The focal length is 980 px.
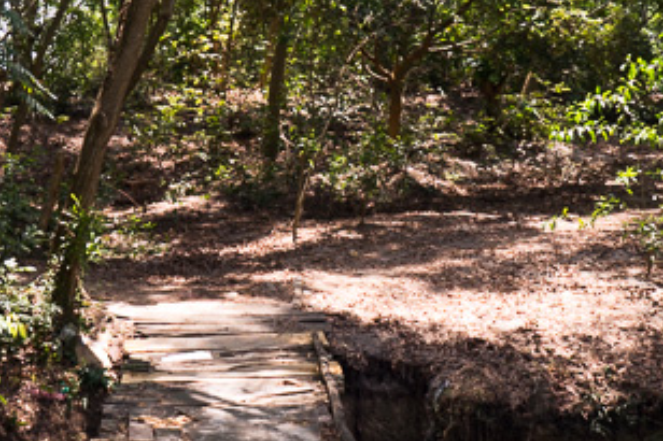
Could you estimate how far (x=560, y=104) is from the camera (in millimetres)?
16552

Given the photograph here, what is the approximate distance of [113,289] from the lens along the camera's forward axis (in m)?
10.9

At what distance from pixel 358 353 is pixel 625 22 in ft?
41.7

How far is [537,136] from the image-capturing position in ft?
55.3

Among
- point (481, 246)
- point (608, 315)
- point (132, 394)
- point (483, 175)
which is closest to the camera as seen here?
point (132, 394)

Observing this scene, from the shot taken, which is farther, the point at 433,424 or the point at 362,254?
the point at 362,254

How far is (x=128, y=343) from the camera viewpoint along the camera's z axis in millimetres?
8511

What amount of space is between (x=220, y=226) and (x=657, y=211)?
20.4 feet

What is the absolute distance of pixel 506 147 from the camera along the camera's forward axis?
17.7 m

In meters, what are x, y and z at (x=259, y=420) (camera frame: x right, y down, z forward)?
(-0.51, 1.40, 6.98)

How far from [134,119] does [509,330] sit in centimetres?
956

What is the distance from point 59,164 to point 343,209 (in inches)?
270

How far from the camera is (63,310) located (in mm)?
7956

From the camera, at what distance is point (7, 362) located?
7.57 m

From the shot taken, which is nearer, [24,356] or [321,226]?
[24,356]

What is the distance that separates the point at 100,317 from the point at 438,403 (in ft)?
10.4

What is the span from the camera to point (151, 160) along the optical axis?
18693 mm

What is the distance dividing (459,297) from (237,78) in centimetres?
990

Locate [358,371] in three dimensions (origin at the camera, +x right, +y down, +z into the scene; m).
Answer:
(0.22, 1.25, 8.30)

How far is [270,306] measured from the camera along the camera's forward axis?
31.8ft

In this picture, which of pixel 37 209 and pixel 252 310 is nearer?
pixel 252 310

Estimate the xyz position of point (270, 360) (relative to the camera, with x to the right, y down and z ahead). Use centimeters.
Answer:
(-51, 113, 807)

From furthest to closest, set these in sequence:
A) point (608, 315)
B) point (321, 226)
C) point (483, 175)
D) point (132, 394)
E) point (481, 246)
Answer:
point (483, 175) → point (321, 226) → point (481, 246) → point (608, 315) → point (132, 394)
